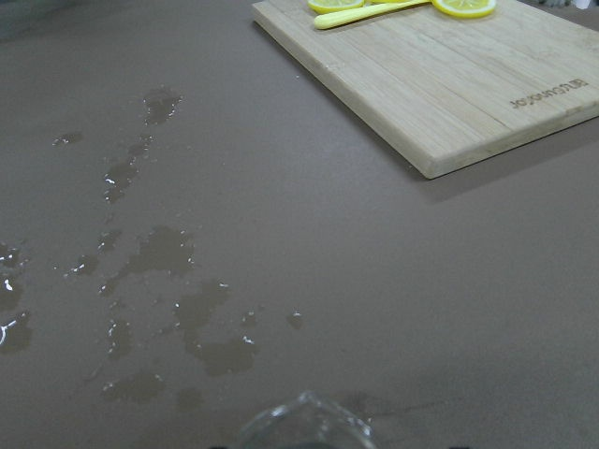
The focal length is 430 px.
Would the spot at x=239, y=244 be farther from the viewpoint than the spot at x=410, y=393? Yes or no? Yes
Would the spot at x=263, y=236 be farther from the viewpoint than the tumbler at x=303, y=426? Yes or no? Yes
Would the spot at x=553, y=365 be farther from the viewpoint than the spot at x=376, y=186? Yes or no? No
